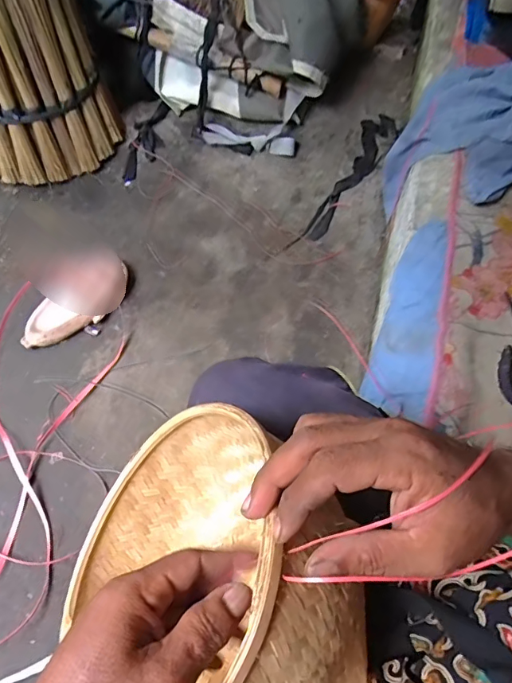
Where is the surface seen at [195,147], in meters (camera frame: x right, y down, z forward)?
(-0.151, -0.440, 1.214)

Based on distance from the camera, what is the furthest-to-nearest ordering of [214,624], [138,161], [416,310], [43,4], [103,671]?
[138,161] → [43,4] → [416,310] → [214,624] → [103,671]

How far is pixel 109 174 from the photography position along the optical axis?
118.9 centimetres

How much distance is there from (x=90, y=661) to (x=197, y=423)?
24.4 cm

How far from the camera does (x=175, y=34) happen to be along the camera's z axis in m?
1.122

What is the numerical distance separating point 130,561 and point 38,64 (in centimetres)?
98.3

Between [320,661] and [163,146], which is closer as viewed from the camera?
[320,661]

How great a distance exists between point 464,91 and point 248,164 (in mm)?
462

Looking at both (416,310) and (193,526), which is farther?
(416,310)

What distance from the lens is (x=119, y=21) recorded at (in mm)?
1097

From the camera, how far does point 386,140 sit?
1.228m

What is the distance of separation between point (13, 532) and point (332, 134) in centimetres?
110.0

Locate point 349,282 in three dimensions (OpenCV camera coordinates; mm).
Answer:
(201, -112, 1099)

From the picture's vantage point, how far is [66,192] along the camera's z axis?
1.175 m

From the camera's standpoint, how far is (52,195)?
1166 mm

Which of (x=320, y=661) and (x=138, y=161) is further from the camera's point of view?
(x=138, y=161)

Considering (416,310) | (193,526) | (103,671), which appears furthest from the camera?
(416,310)

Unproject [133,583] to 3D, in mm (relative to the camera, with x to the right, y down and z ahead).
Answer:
(-65, 128, 225)

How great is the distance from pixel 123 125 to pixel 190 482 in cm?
99.8

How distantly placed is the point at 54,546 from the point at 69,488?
0.353ft

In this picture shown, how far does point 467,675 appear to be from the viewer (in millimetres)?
310

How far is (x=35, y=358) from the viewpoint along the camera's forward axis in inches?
37.60

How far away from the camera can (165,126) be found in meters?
1.214
